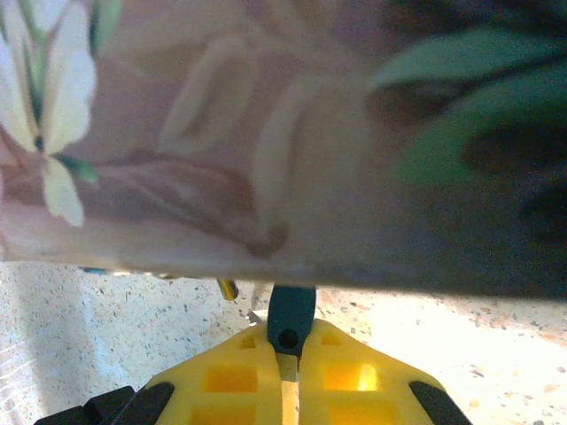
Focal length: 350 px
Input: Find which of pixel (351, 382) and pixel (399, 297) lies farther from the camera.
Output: Pixel (399, 297).
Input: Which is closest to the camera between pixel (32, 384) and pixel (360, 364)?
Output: Pixel (360, 364).
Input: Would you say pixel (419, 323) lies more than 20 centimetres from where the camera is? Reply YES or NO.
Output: NO.
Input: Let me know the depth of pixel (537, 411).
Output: 9.8 centimetres.
